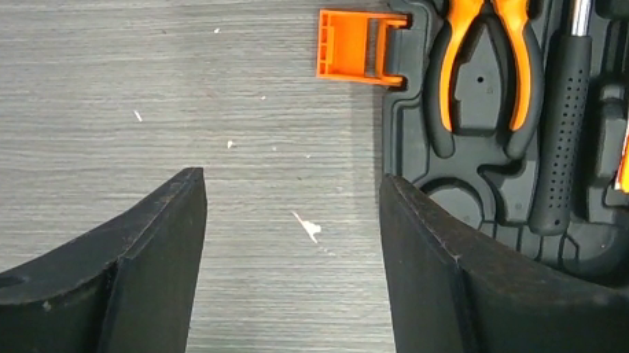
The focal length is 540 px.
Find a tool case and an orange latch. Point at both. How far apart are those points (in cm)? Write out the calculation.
Tool case: at (622, 238), depth ≈ 28.4 cm
Orange latch: at (348, 32), depth ≈ 28.8 cm
Offset in the image plane ≈ 18.2 cm
Depth offset = 28.8 − 28.4 = 0.4 cm
Distance = √(offset in the image plane² + depth offset²) = √(18.2² + 0.4²) = 18.2 cm
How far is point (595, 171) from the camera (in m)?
0.27
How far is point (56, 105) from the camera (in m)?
0.32
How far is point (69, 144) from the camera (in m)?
0.33
